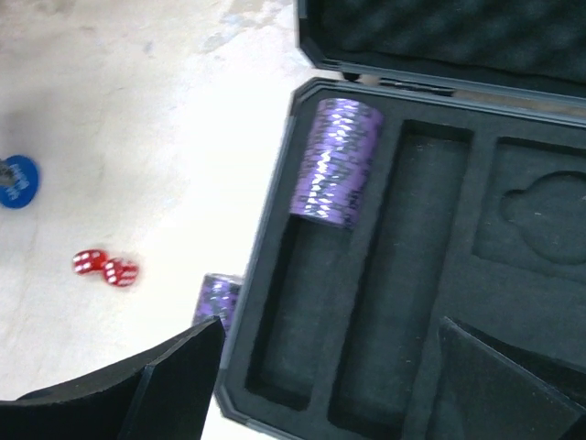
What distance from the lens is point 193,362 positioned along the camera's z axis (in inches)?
4.54

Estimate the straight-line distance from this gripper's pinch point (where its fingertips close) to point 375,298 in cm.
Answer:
9.5

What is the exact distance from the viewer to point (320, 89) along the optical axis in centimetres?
24.4

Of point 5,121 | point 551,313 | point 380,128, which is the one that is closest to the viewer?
point 551,313

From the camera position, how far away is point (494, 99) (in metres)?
0.209

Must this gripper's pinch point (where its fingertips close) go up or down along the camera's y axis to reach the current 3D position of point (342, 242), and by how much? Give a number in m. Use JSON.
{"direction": "up", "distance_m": 0.024}

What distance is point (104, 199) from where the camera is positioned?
0.348 m

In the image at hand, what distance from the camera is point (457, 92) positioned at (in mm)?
217

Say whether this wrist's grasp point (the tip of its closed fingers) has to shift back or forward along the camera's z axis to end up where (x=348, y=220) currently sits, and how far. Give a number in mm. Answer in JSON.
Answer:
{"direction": "forward", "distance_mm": 72}

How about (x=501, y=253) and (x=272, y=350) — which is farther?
(x=272, y=350)

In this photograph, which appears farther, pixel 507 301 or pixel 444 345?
pixel 507 301

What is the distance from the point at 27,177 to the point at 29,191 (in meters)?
0.013

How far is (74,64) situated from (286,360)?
0.325m

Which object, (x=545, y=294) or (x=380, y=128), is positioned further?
(x=380, y=128)

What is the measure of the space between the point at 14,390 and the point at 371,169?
1.143 feet

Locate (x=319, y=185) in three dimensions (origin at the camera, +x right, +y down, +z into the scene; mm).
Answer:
(15, -19, 219)

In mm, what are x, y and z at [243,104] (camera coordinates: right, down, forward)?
(-38, -90, 318)

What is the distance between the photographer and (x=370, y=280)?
23.5 cm

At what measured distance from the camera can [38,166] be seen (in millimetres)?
376

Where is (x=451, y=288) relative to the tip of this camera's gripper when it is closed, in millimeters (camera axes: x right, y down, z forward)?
(69, -2, 55)

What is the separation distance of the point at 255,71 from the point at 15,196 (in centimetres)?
24.2

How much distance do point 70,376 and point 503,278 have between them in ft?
1.096

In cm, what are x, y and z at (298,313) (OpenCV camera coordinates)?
(0.4, 5.8, 24.7)

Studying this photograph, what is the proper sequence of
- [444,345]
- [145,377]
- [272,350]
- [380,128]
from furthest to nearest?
[272,350]
[380,128]
[444,345]
[145,377]

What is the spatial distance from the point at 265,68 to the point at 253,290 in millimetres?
178

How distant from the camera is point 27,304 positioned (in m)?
0.360

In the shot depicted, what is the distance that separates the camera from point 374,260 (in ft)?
0.773
